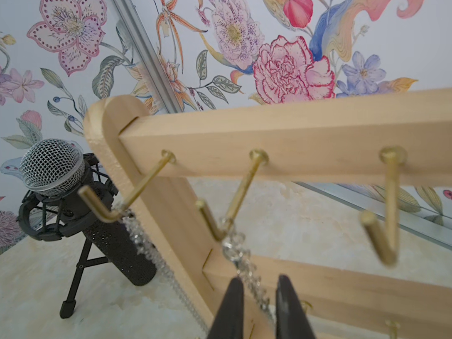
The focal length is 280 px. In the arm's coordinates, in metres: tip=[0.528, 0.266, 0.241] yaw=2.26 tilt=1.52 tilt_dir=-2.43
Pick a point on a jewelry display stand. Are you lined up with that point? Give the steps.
Jewelry display stand: pixel (342, 139)
Where the gripper would land, going straight down: (260, 295)
Gap right in the picture ≈ 0.035 m
Gap up in the picture ≈ 0.010 m
Picture right, in the arm's axes = (cos(yaw), sin(yaw)) = (cos(2.26), sin(2.26)) = (-0.636, 0.772)
Picture up, in the arm's axes = (-sin(yaw), cos(yaw)) = (-0.772, -0.636)
Move = gap right × picture right + gap up × picture up = 0.035 × (-0.636, 0.772) + 0.010 × (-0.772, -0.636) = (-0.030, 0.021) m
Goal = tip + move = (0.528, 0.266) + (-0.030, 0.021) = (0.498, 0.287) m
Distance to move = √((-0.030)² + 0.021²) = 0.037 m
Lined up (within 0.02 m)? 0.037 ≥ 0.02, so no
